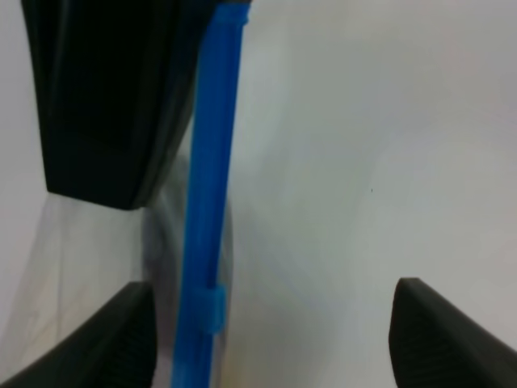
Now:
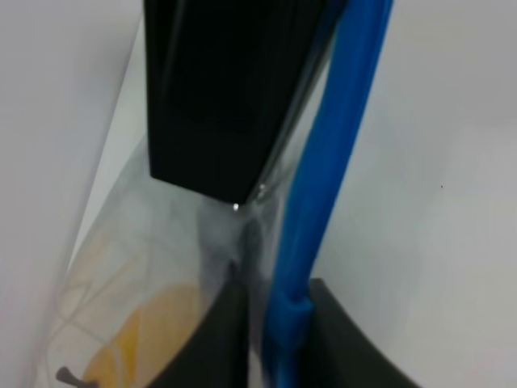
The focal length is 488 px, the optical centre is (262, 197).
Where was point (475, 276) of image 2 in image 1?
[391, 273]
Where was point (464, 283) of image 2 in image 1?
[382, 280]
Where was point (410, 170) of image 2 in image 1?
[331, 181]
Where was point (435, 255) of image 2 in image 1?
[357, 257]
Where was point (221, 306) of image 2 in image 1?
on the gripper
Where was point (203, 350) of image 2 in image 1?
on the gripper
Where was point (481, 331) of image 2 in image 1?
hidden
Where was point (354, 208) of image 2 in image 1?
[286, 220]
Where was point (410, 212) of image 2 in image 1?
[333, 220]
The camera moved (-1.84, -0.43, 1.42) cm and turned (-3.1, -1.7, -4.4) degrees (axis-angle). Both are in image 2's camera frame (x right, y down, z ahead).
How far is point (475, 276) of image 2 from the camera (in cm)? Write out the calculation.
Same point in image 1: (391, 273)
Lens distortion: small
Corrected for the turn = (391, 273) rotated by (3.1, 1.7, 4.4) degrees = (400, 257)
Shift in x = 400 − 475 = -75 px
Pixels from centre = 400 − 262 = 138 px
Depth = (focal length × move right − pixels from centre × move ahead) ÷ shift = (488 × (-1.84) − 138 × 1.42) ÷ (-75) = (-897.92 − 195.96) ÷ (-75) = -1093.88 ÷ (-75) = 14.6 cm
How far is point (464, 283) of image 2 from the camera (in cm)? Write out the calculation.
Same point in image 1: (382, 280)
Lens distortion: small
Corrected for the turn = (382, 280) rotated by (3.1, 1.7, 4.4) degrees = (391, 263)
Shift in x = 391 − 464 = -73 px
Pixels from centre = 391 − 262 = 129 px
Depth = (focal length × move right − pixels from centre × move ahead) ÷ shift = (488 × (-1.84) − 129 × 1.42) ÷ (-73) = (-897.92 − 183.18) ÷ (-73) = -1081.1 ÷ (-73) = 14.8 cm
